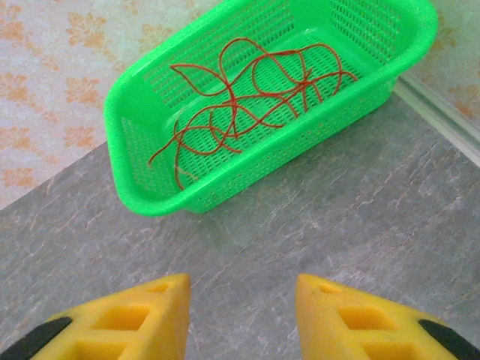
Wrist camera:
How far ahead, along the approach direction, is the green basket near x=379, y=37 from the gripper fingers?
About 31.9 centimeters along the axis.
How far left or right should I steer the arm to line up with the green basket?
16.3 centimeters to the right or so.
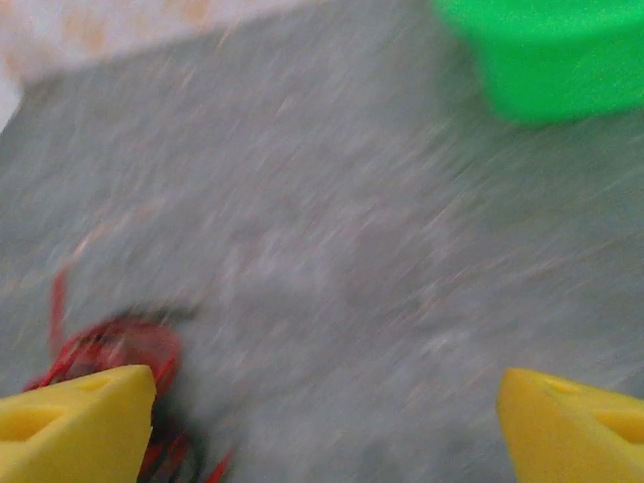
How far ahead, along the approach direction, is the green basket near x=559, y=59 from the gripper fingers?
About 14.7 centimeters along the axis.
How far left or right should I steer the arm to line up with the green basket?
11.7 centimeters to the right or so.
